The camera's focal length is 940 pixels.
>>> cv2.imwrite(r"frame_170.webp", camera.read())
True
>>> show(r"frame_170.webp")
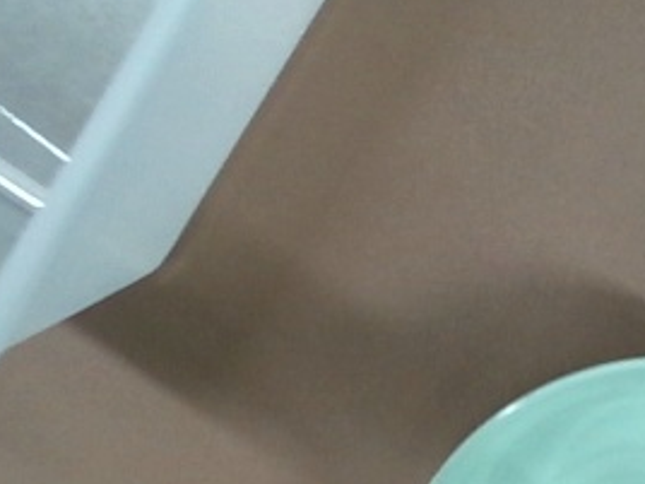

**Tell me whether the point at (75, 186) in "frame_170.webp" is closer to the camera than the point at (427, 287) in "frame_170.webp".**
yes

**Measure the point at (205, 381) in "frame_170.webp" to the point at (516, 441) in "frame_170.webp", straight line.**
about 8.1 cm

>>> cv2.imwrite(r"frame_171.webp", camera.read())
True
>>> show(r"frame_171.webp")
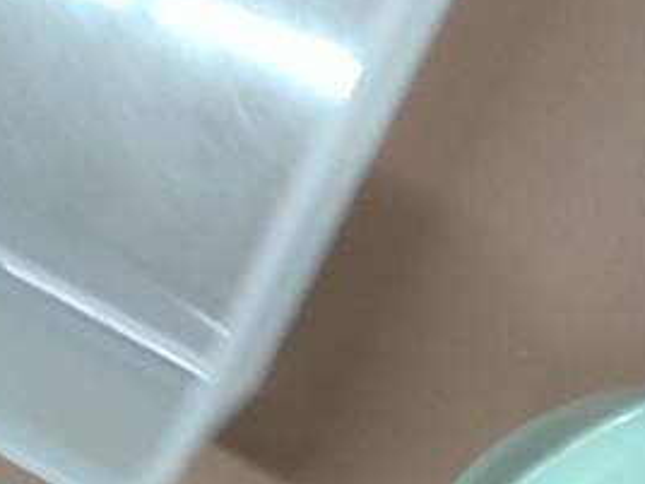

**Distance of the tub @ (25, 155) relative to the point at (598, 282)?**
about 20.4 cm

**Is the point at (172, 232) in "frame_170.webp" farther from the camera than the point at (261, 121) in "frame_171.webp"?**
no

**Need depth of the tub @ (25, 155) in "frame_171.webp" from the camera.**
about 34.9 cm

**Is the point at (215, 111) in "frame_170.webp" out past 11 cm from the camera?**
yes

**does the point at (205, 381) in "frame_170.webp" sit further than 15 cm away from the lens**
yes

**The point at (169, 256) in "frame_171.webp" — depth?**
about 33.8 cm

